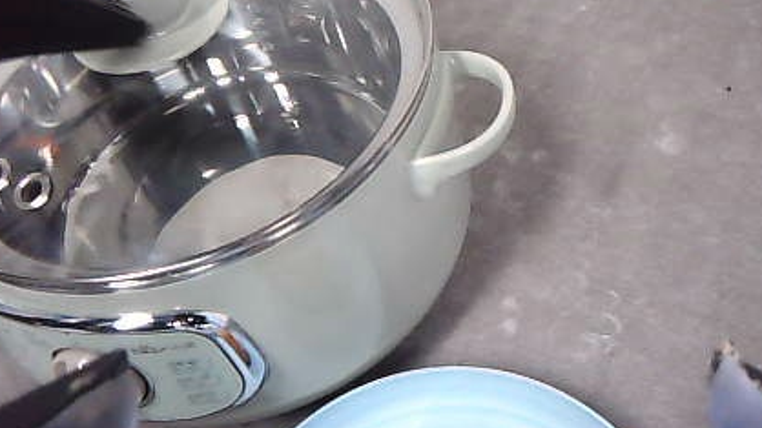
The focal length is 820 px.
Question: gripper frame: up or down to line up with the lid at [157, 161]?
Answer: down

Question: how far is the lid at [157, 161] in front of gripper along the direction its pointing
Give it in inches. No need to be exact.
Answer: 13 inches

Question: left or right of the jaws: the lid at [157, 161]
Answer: left

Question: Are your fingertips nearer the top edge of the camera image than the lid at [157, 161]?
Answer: no

